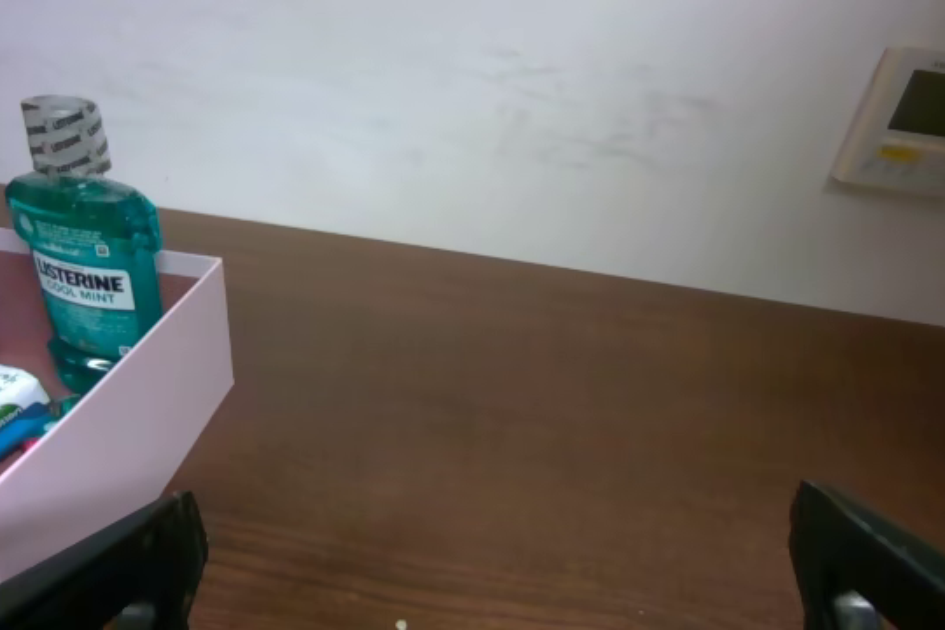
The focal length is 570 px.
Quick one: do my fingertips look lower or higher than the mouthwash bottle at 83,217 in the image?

lower

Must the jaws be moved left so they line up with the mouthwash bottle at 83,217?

yes

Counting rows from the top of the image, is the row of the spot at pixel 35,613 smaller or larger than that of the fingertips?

larger

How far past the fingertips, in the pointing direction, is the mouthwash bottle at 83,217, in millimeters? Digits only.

204

